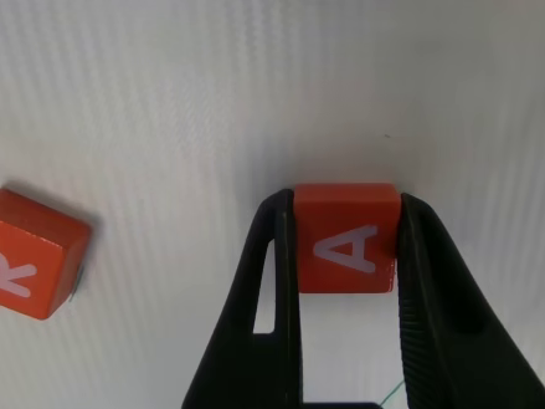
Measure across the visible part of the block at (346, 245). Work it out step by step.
Physical size ≈ 3.2 cm
Edges: (346, 184), (346, 292)
Apparent size = 292 − 184 = 108 px
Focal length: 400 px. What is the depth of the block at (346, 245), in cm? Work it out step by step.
Depth = focal length × physical size ÷ apparent size = 400 × 3.2 ÷ 108 = 11.9 cm
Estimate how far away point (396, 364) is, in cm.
15.0
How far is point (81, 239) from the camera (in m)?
0.12
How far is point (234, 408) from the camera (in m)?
0.07
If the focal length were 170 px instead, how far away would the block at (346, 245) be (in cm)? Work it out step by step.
Depth = focal length × physical size ÷ apparent size = 170 × 3.2 ÷ 108 = 5.0 cm
